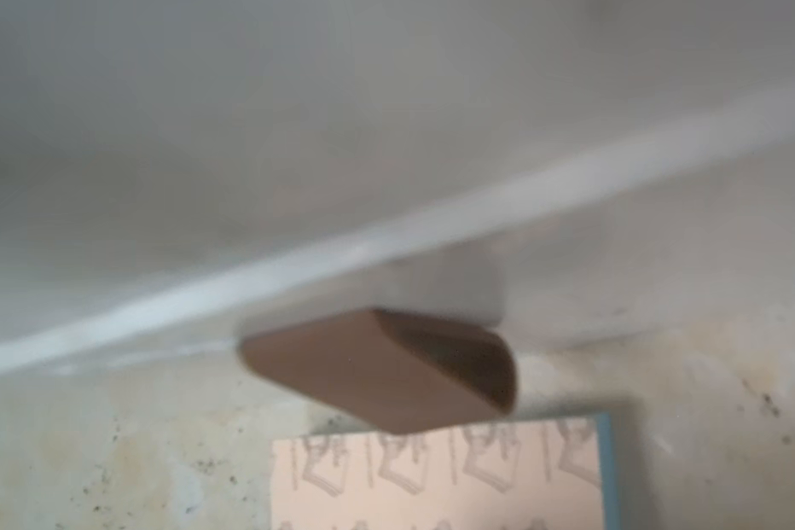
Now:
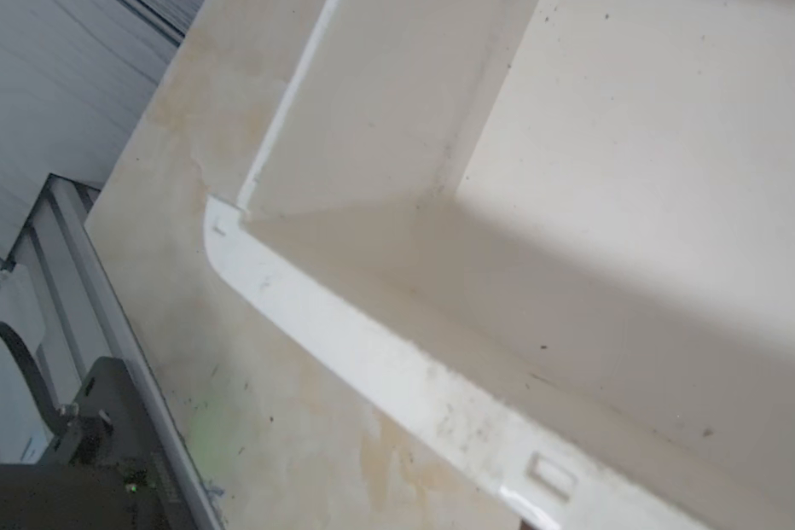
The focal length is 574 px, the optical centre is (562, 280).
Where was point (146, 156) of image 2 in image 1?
out of view
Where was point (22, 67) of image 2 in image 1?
out of view
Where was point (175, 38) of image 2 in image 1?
out of view
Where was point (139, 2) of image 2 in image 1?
out of view
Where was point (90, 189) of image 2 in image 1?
out of view
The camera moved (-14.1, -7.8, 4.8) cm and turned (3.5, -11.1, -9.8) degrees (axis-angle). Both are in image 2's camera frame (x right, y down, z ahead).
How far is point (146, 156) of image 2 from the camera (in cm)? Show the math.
Same point in image 1: out of view, so can't triangulate
Depth ≈ 37.6 cm
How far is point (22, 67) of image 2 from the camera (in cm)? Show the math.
Same point in image 1: out of view, so can't triangulate
Depth ≈ 39.3 cm
